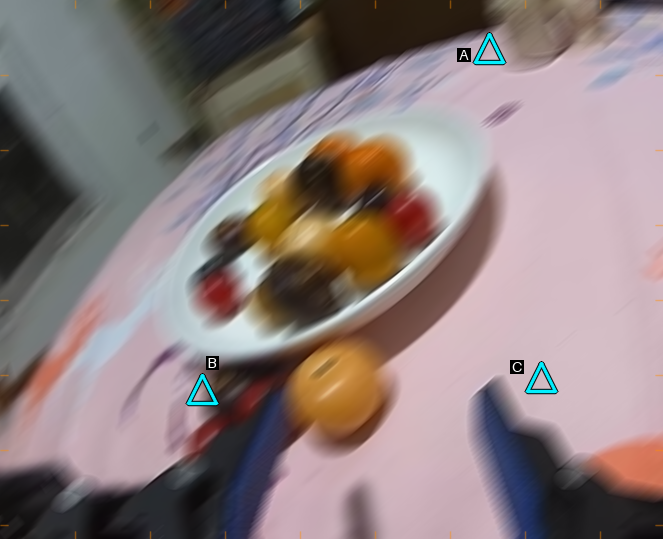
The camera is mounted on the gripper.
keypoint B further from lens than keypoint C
yes
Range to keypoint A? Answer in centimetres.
45.2 cm
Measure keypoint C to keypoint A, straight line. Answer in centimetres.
46.8 cm
